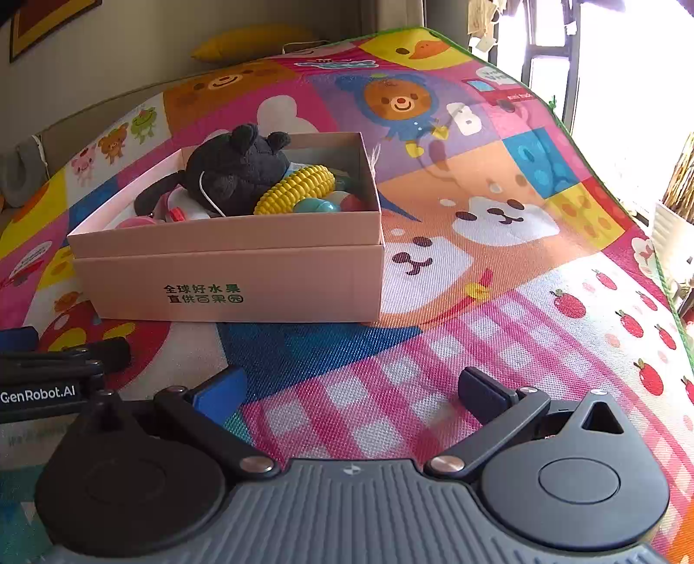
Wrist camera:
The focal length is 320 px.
Is pixel (476, 221) at a shallower depth than pixel (521, 132)?

Yes.

Can you see a pink box?

Yes.

Q: distance between pixel (344, 288) and pixel (97, 263)?

6.1 inches.

am i right that the black plush is further from camera than pixel (383, 139)
Write none for anything that's not in the picture.

No.

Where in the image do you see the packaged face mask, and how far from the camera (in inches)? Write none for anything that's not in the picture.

none

